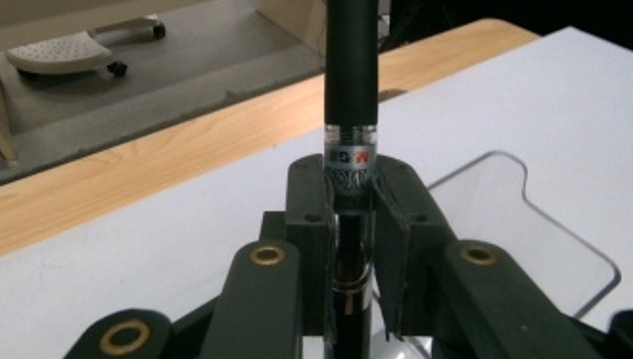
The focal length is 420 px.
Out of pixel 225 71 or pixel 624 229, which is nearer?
pixel 624 229

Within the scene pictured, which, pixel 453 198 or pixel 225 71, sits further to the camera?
pixel 225 71

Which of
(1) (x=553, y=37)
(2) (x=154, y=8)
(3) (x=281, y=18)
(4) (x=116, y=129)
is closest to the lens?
(1) (x=553, y=37)

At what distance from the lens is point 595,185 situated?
1.001 ft

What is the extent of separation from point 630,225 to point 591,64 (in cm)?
22.7

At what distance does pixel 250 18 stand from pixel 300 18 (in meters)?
0.337

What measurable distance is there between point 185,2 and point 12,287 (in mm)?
1242

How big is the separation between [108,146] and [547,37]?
4.047 ft

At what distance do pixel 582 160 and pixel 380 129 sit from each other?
15.5 centimetres

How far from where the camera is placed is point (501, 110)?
1.221 ft

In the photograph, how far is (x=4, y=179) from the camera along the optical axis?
1.167m

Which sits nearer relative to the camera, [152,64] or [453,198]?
[453,198]

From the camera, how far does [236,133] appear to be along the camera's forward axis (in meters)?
0.376

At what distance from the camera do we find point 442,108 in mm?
373

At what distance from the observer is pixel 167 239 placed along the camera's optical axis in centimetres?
26.3

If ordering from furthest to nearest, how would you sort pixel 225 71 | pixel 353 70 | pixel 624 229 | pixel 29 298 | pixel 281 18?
pixel 281 18 → pixel 225 71 → pixel 624 229 → pixel 29 298 → pixel 353 70

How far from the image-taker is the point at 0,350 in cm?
21.1

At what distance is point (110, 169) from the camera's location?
339mm

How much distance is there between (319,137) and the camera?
1.116 feet

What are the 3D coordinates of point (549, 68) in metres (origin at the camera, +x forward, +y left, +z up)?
(0.425, -0.237, 0.113)

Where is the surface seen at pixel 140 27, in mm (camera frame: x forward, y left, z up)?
(1820, 789, 681)

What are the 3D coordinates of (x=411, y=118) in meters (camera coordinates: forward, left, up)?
(0.362, -0.082, 0.053)

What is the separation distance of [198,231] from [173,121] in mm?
1206
